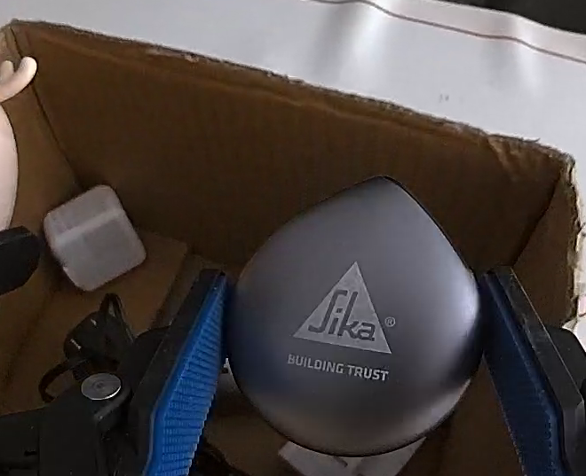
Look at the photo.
Is point <395, 356> less than 4 centimeters away from where the picture was taken? (yes/no)
no
Which one's nearer, point <131, 211> or point <347, 86>? Tell me briefly.
Of point <131, 211> and point <347, 86>, the one in front from the camera's view is point <131, 211>.
How far back from the lens is point <481, 294>? Tell me briefly.
From the lens, point <481, 294> is about 11.1 centimeters away.
Now find how far point <27, 265> is from point <304, 378>. Tell me briefly.
The distance from point <304, 378> to point <27, 265> is 9.0 centimeters.
